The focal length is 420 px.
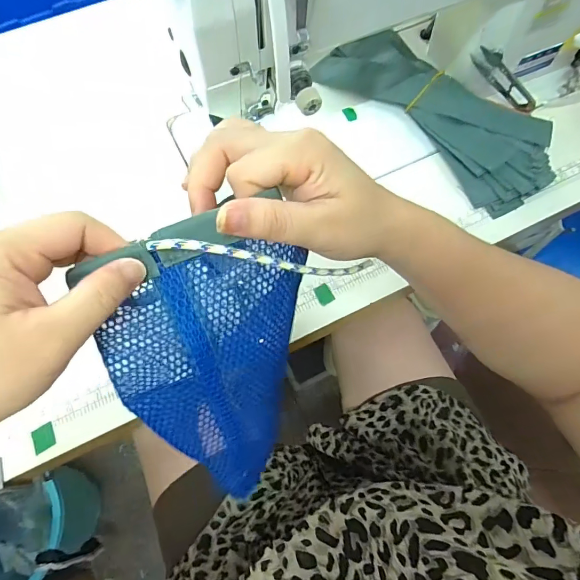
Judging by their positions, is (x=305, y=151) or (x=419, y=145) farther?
(x=419, y=145)

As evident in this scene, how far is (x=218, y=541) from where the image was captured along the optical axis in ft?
1.483

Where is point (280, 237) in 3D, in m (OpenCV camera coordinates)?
(-0.004, -0.024, 0.193)

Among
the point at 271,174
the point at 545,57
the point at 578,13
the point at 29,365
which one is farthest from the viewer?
the point at 545,57

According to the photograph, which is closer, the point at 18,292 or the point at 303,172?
the point at 18,292

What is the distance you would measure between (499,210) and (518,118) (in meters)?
0.131

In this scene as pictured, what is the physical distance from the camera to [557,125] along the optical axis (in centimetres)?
47.2

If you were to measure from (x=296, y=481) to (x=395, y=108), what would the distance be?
1.494ft

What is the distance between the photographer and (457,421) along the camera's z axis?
0.514 m

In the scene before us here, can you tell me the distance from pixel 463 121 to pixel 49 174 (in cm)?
47.5

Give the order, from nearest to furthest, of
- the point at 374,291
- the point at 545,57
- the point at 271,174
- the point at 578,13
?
the point at 271,174 < the point at 374,291 < the point at 578,13 < the point at 545,57

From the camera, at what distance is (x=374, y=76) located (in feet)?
1.608

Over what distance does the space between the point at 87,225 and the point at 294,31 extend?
20.8cm

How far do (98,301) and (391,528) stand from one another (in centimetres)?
23.7

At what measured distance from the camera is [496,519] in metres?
0.266

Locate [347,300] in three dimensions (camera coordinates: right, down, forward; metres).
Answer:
(0.055, 0.010, 0.395)

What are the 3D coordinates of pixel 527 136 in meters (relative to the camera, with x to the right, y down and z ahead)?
(0.266, -0.172, 0.466)

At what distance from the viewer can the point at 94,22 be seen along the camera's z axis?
52.8 centimetres

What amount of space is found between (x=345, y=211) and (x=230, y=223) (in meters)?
0.057

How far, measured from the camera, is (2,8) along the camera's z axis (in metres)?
0.935

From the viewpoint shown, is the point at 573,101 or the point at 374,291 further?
the point at 573,101

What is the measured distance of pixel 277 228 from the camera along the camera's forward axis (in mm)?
191

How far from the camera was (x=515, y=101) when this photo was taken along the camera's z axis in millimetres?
486
